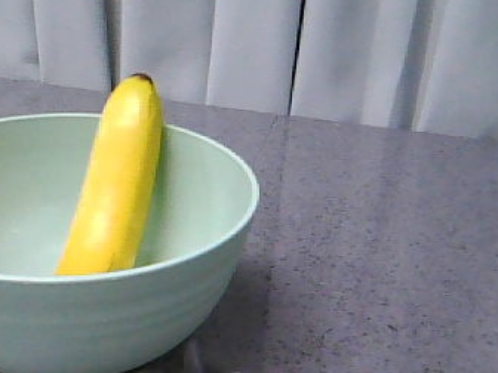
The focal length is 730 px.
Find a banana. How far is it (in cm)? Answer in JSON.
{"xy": [107, 228], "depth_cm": 40.4}
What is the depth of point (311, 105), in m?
0.764
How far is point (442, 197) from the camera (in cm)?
60.7
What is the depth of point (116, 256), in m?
0.403
